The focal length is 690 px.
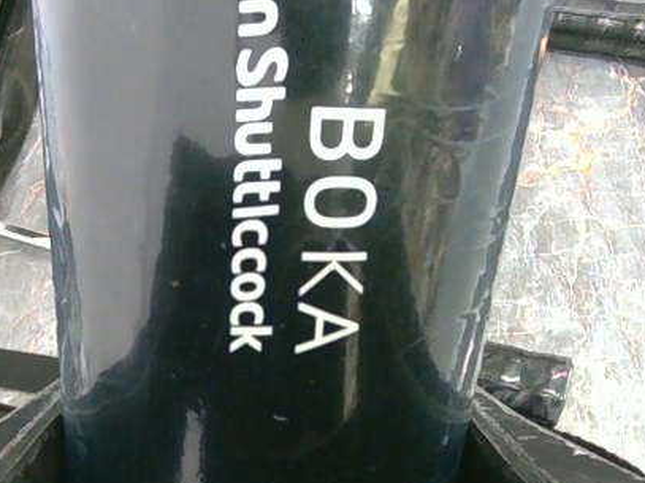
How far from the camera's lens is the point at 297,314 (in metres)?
0.078

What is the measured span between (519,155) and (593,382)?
0.221m

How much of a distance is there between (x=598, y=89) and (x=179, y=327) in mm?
338

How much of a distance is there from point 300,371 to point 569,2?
353 millimetres

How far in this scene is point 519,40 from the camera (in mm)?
80

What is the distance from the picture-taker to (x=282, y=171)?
0.241ft

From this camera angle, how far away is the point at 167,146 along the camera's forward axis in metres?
0.074

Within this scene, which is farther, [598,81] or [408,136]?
[598,81]

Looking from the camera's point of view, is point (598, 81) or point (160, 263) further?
point (598, 81)

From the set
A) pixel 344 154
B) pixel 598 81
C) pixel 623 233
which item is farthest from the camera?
pixel 598 81

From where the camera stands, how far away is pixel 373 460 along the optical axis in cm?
8.6

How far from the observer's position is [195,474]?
84 millimetres

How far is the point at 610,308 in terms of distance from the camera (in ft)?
0.985

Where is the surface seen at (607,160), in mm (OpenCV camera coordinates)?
(136, -38, 342)

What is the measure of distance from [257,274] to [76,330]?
1.16 inches

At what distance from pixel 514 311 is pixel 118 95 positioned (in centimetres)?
25.5

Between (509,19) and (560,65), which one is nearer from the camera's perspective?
(509,19)

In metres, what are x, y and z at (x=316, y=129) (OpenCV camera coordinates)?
(-0.001, -0.012, 0.072)

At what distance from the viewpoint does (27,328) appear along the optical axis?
31.9 centimetres

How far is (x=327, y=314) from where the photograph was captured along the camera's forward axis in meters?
0.079

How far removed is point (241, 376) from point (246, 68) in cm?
3.5

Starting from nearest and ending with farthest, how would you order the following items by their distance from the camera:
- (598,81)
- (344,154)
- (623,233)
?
1. (344,154)
2. (623,233)
3. (598,81)

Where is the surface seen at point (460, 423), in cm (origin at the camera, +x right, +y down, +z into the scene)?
(1.9, 2.6, 9.7)
